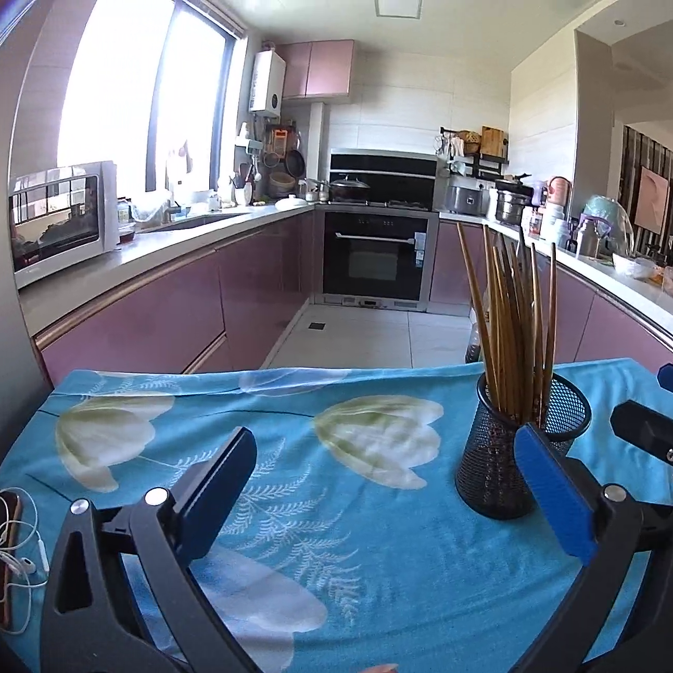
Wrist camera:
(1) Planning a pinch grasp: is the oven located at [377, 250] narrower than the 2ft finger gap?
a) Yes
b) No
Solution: b
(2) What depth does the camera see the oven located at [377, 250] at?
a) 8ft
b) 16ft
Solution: a
